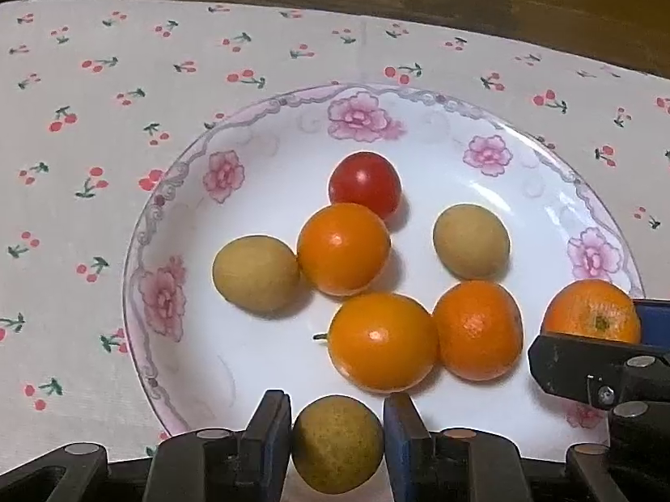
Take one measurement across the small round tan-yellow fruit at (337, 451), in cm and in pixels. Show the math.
Physical size: about 2.5 cm
Endpoints: (335, 495), (341, 395)
Size in pixels = sqrt((341 - 335)^2 + (495 - 395)^2) = 100 px
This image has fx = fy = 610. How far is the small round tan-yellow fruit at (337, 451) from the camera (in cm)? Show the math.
Depth = focal length * physical size / size in pixels = 610 * 2.5 / 100 = 15.2 cm
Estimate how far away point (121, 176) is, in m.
0.250
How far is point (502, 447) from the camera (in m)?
0.102
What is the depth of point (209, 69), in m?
0.292
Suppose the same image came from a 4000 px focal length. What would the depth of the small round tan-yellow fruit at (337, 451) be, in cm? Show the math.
Depth = focal length * physical size / size in pixels = 4000 * 2.5 / 100 = 100.0 cm
